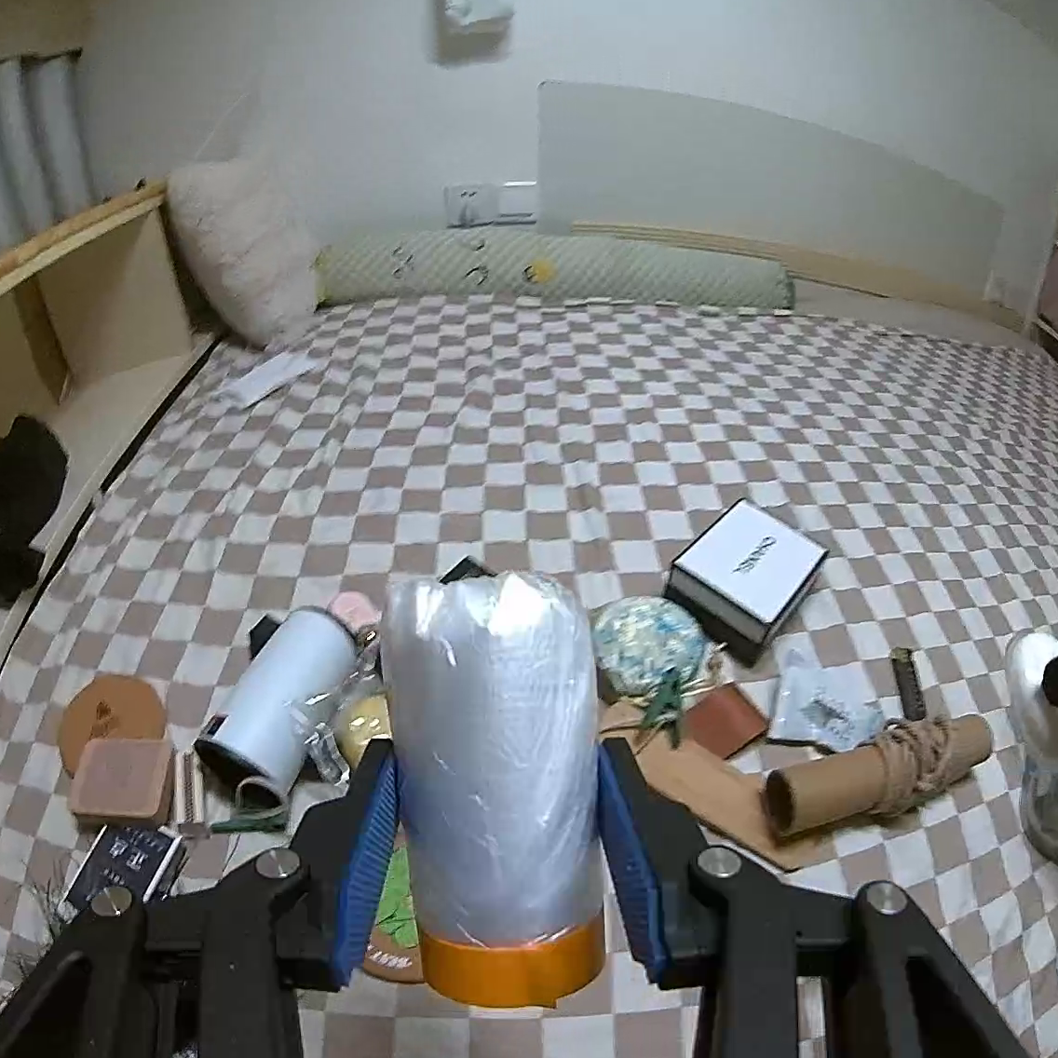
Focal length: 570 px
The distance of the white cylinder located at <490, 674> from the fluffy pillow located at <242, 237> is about 0.839 meters.
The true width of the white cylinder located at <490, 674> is 0.037 meters.
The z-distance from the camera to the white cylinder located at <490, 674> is 0.100 meters.
